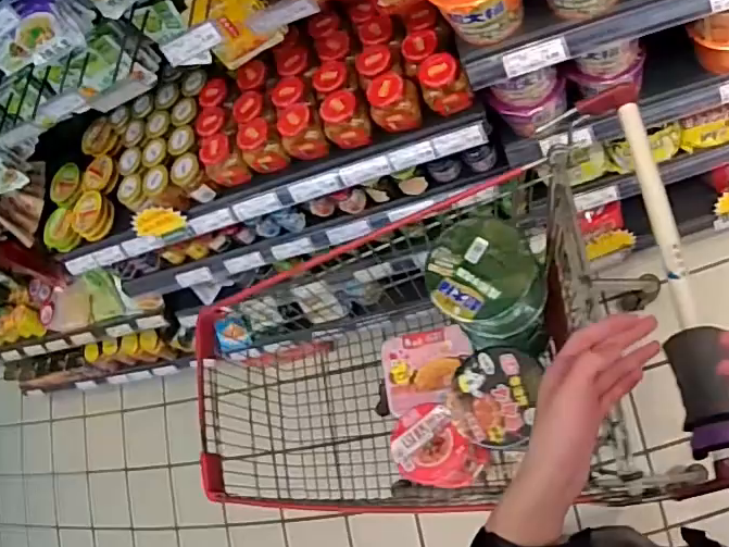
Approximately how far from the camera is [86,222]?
1374mm

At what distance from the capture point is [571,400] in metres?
0.484

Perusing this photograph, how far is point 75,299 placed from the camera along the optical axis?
6.058 feet

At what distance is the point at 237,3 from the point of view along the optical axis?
102.0 cm

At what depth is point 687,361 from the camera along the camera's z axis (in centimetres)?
66.2

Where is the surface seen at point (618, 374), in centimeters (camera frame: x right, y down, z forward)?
(21.3, 9.2, 54.6)

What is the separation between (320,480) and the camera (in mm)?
1355

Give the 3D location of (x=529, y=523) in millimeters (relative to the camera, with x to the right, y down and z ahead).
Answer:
(118, 198, 489)

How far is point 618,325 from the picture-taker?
1.770ft

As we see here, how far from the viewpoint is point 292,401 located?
142.8 centimetres

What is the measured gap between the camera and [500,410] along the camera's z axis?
0.842 metres

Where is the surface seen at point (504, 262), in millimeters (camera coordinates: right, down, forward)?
(190, -14, 907)
